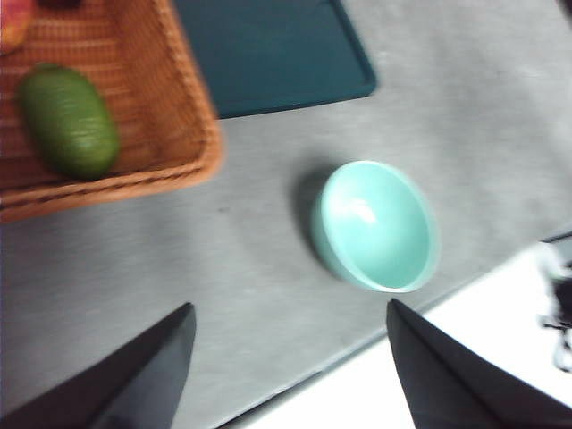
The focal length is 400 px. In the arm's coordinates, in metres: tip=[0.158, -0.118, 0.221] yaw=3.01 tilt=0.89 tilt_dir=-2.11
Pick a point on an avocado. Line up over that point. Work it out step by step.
Avocado: pixel (69, 121)
Where the gripper would land: (171, 366)
Gap right in the picture ≈ -0.091 m
Gap up in the picture ≈ 0.136 m
Picture right, in the arm's axes = (cos(yaw), sin(yaw)) = (cos(3.01), sin(3.01)) = (-0.991, 0.131)
Picture up, in the arm's axes = (-sin(yaw), cos(yaw)) = (-0.131, -0.991)
Move = gap right · picture right + gap up · picture up = -0.091 · (-0.991, 0.131) + 0.136 · (-0.131, -0.991) = (0.072, -0.147) m
New position = tip + move = (0.158, -0.118) + (0.072, -0.147) = (0.230, -0.265) m
Length of the move = √(0.072² + (-0.147)²) = 0.164 m
Lined up before the move (within 0.02 m)? 0.164 ≥ 0.02, so no
